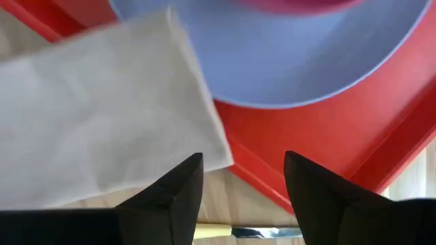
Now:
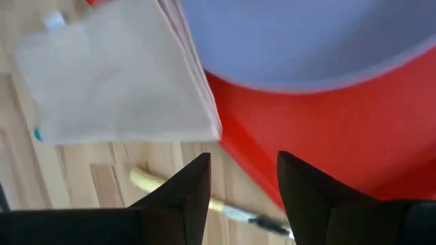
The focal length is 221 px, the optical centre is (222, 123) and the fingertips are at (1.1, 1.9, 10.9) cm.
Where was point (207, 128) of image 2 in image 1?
[222, 156]
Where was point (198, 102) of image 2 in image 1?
[212, 129]
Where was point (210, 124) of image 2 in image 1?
[225, 151]
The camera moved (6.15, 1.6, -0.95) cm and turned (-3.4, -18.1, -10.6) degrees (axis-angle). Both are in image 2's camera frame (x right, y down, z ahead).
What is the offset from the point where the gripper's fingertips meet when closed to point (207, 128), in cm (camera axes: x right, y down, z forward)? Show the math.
In image 1: (222, 156)
Lens distortion: small
Corrected for the turn = (222, 156) rotated by (3.4, 18.1, 10.6) degrees = (288, 150)
Shift in x = 288 - 207 = 81 px
Pixels from centre = 288 - 222 = 66 px
Depth = (focal length * move right - pixels from centre * move ahead) / shift = (221 * 6.15 - 66 * (-0.95)) / 81 = (1359.15 - (-62.7)) / 81 = 1421.85 / 81 = 17.6 cm
Right of the camera = (x - centre x) * depth / focal length = (207 - 222) * 17.6 / 221 = -1.2 cm
Down from the camera = (y - centre y) * depth / focal length = (128 - 123) * 17.6 / 221 = 0.4 cm
Offset = (right, down, depth) - fingertips = (-1.2, 0.4, 17.6) - (1.1, 1.9, 10.9) = (-2.3, -1.5, 6.7) cm
Between the fingers? no
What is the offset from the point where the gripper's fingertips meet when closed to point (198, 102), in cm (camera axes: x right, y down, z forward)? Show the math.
In image 1: (212, 129)
Lens distortion: small
Corrected for the turn = (212, 129) rotated by (3.4, 18.1, 10.6) degrees = (283, 120)
Shift in x = 283 - 198 = 85 px
Pixels from centre = 283 - 222 = 61 px
Depth = (focal length * move right - pixels from centre * move ahead) / shift = (221 * 6.15 - 61 * (-0.95)) / 85 = (1359.15 - (-57.95)) / 85 = 1417.1 / 85 = 16.7 cm
Right of the camera = (x - centre x) * depth / focal length = (198 - 222) * 16.7 / 221 = -1.8 cm
Down from the camera = (y - centre y) * depth / focal length = (102 - 123) * 16.7 / 221 = -1.6 cm
Offset = (right, down, depth) - fingertips = (-1.8, -1.6, 16.7) - (1.1, 1.9, 10.9) = (-2.9, -3.5, 5.8) cm
Between the fingers? no
